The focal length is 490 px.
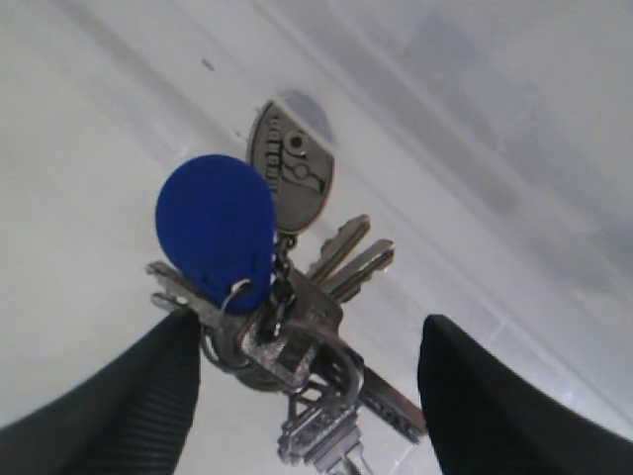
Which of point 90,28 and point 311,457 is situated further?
point 90,28

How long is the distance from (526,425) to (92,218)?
0.166 m

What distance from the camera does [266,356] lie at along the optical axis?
112 mm

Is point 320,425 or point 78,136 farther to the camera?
point 78,136

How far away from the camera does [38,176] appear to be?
18.4 centimetres

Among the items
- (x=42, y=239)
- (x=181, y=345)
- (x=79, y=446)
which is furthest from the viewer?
(x=42, y=239)

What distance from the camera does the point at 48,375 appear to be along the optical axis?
0.180m

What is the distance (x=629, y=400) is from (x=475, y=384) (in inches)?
7.76

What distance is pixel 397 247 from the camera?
0.213m

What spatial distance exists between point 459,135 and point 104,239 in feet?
0.519

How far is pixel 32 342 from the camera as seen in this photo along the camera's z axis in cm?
18.0

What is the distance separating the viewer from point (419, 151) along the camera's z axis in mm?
219

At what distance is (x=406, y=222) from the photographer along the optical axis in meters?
0.215

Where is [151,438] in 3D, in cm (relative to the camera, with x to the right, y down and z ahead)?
(-3.0, 4.0, 9.0)

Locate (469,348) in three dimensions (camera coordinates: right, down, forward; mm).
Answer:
(31, 26, 98)

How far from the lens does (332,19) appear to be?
21.5 cm

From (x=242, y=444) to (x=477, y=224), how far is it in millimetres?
137

